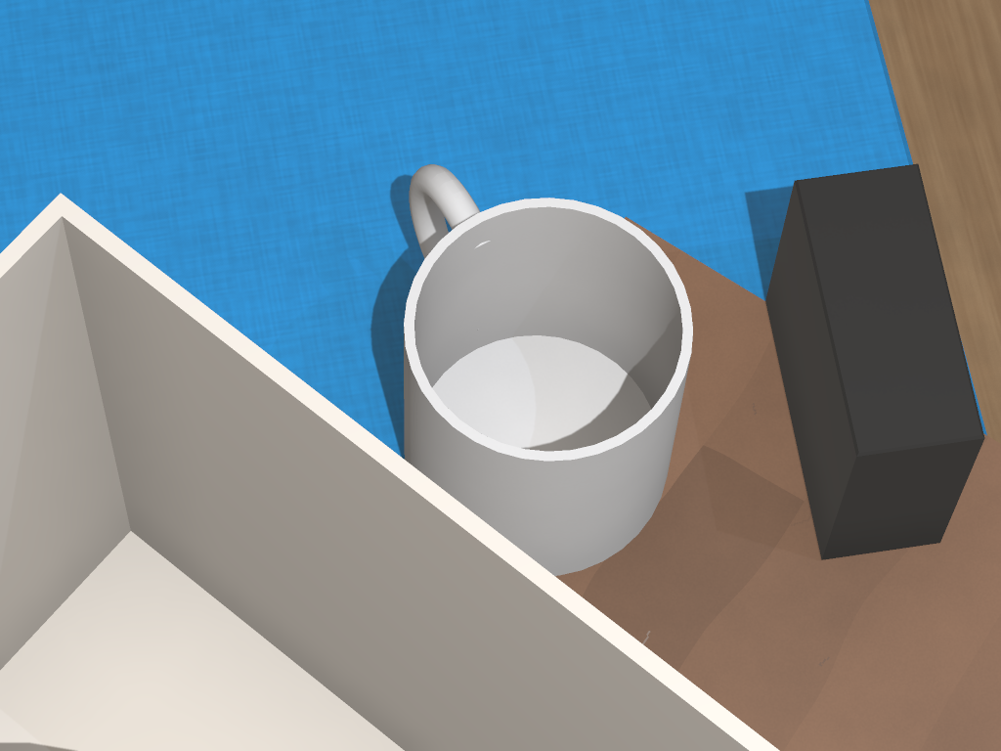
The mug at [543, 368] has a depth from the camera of 1.02 m.
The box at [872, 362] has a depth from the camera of 0.93 m.
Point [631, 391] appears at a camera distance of 1.02 m.
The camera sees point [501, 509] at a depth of 0.95 m.
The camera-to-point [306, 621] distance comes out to 0.93 m.
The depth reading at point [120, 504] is 0.97 m.
